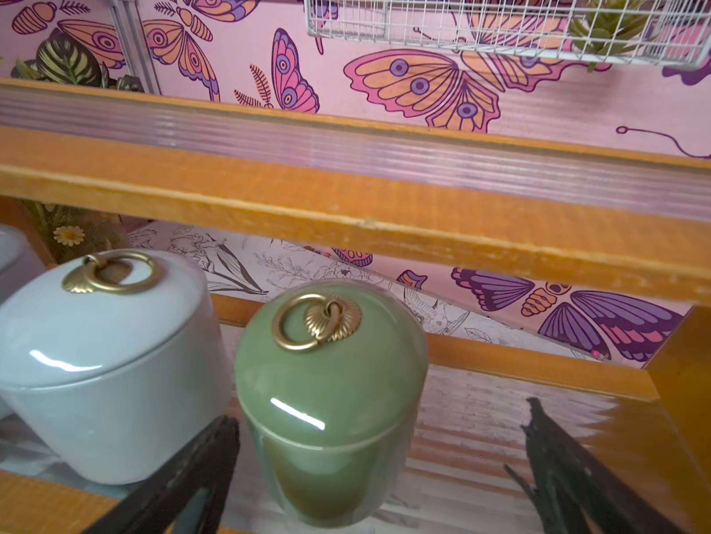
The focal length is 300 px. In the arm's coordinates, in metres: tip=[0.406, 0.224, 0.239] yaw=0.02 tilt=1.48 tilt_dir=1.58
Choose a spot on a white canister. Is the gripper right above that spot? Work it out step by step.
White canister: pixel (98, 351)
Going straight down, the gripper lands at: (381, 436)
Offset right in the picture ≈ -0.100 m
Offset up in the picture ≈ 0.017 m
Picture right, in the arm's axes = (cos(yaw), sin(yaw)) = (cos(0.02), sin(0.02)) = (1.000, 0.020)
Picture up, in the arm's axes = (-sin(yaw), cos(yaw)) = (-0.020, 1.000)
Move = offset right × picture right + offset up × picture up = -0.100 × (1.000, 0.020) + 0.017 × (-0.020, 1.000) = (-0.100, 0.015) m
Goal = tip + move = (0.406, 0.224) + (-0.100, 0.015) = (0.306, 0.239) m
Distance to move = √((-0.100)² + 0.015²) = 0.101 m
Lined up (within 0.02 m)? 0.101 ≥ 0.02, so no
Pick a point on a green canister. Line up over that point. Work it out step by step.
Green canister: pixel (332, 358)
Going straight down, the gripper lands at: (381, 436)
Offset right in the picture ≈ -0.018 m
Offset up in the picture ≈ 0.015 m
Picture right, in the arm's axes = (cos(yaw), sin(yaw)) = (cos(0.02), sin(0.02)) = (1.000, 0.020)
Picture up, in the arm's axes = (-sin(yaw), cos(yaw)) = (-0.020, 1.000)
Move = offset right × picture right + offset up × picture up = -0.018 × (1.000, 0.020) + 0.015 × (-0.020, 1.000) = (-0.018, 0.015) m
Goal = tip + move = (0.406, 0.224) + (-0.018, 0.015) = (0.388, 0.239) m
Distance to move = √((-0.018)² + 0.015²) = 0.023 m
Lined up before the move (within 0.02 m)? 0.023 ≥ 0.02, so no
